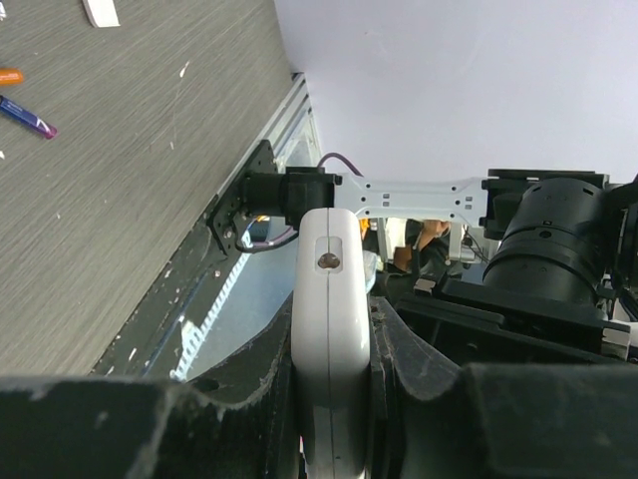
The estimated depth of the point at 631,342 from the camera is 16.7 centimeters.
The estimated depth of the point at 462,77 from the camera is 73.9 centimeters.
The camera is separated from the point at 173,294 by 50.8 centimeters.
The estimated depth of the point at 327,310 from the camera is 9.4 centimeters.
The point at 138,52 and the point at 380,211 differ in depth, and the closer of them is the point at 138,52.
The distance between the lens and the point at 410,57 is 74.2 centimeters.
